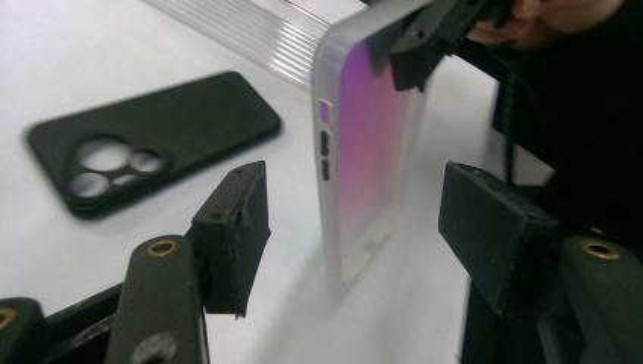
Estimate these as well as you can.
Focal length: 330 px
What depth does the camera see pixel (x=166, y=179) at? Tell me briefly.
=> Looking through the camera, pixel (x=166, y=179) is about 22.0 centimetres away.
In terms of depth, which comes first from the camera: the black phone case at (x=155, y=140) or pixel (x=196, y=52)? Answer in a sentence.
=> Looking at the black phone case at (x=155, y=140) and pixel (x=196, y=52), what sits nearer the lens is the black phone case at (x=155, y=140).
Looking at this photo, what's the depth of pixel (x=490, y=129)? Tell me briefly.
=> The image puts pixel (x=490, y=129) at a depth of 40.2 centimetres.
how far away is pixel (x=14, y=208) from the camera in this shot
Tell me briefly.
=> The camera sees pixel (x=14, y=208) at a depth of 18.8 centimetres.
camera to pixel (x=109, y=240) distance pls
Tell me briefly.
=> Pixel (x=109, y=240) is at a depth of 19.5 centimetres.
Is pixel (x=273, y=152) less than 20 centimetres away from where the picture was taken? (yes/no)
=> no
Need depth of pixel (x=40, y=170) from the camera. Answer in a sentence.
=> From where the picture was taken, pixel (x=40, y=170) is about 20.3 centimetres away.
